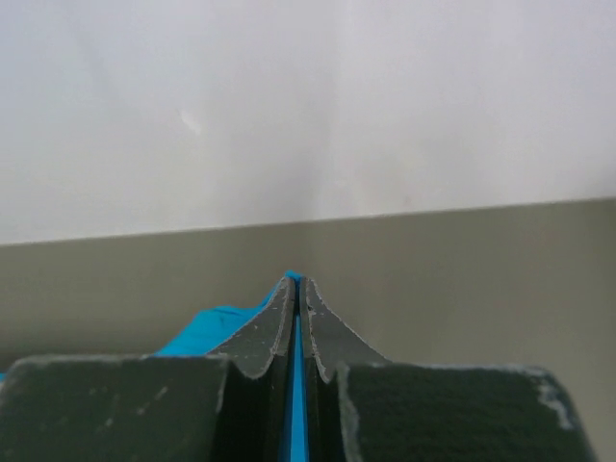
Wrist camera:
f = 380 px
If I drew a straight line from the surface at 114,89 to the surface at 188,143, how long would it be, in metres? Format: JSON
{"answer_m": 0.065}
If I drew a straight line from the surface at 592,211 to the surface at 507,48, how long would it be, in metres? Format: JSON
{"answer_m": 0.241}
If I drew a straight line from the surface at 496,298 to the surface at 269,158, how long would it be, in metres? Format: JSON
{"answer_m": 0.242}
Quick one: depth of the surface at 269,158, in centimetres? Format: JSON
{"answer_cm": 30.9}
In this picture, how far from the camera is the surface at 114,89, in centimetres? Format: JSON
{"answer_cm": 23.9}
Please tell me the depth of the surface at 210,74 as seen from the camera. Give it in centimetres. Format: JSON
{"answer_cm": 22.9}
